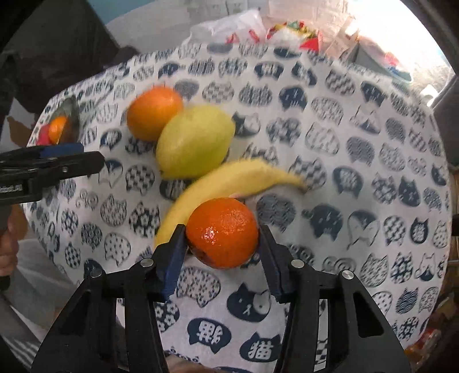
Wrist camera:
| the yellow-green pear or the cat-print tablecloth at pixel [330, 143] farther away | The cat-print tablecloth. |
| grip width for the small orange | 4.5cm. |
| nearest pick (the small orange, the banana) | The small orange. |
